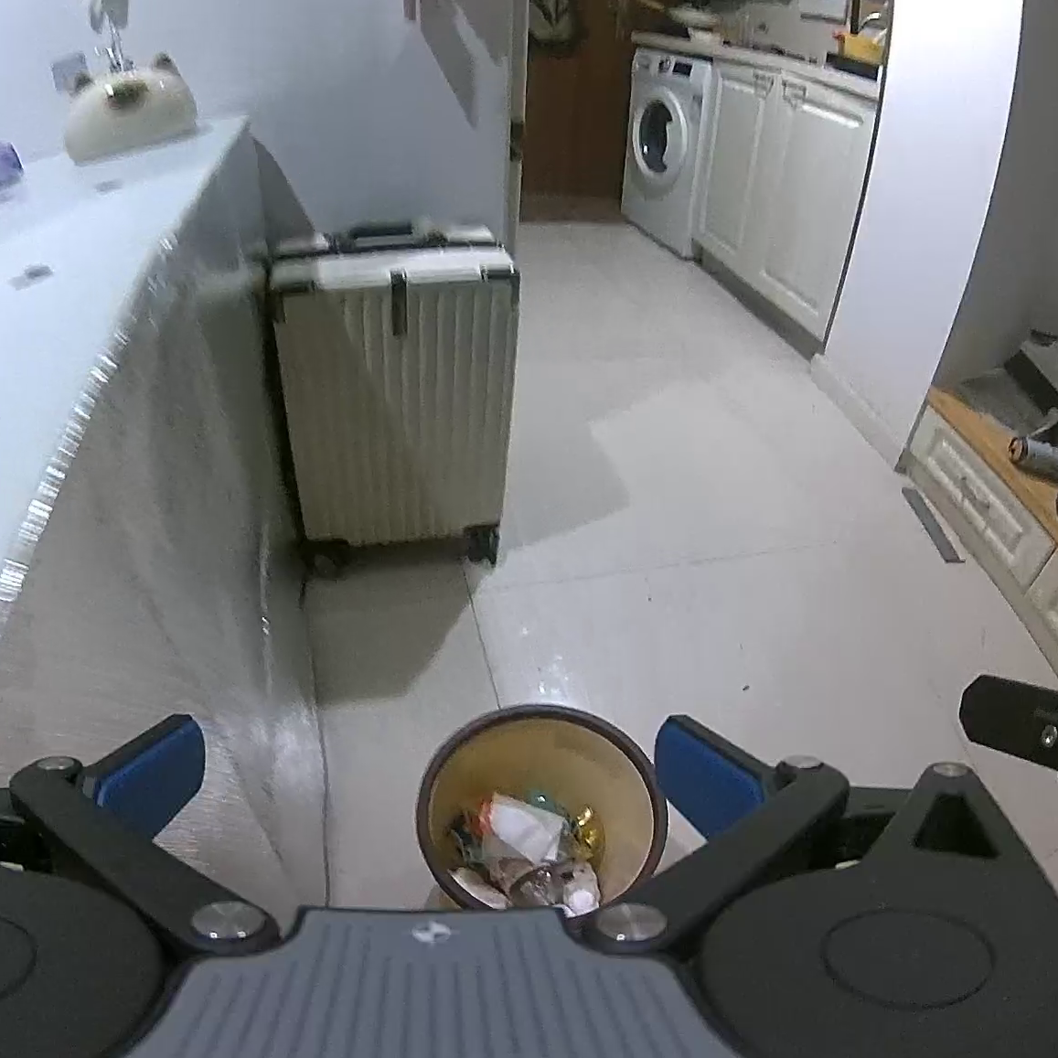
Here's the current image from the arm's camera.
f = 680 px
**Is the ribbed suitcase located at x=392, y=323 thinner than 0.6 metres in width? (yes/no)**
yes

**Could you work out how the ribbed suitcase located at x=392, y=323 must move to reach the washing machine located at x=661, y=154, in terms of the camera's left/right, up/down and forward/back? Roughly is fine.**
0.98 metres right, 1.33 metres up, 1.40 metres forward

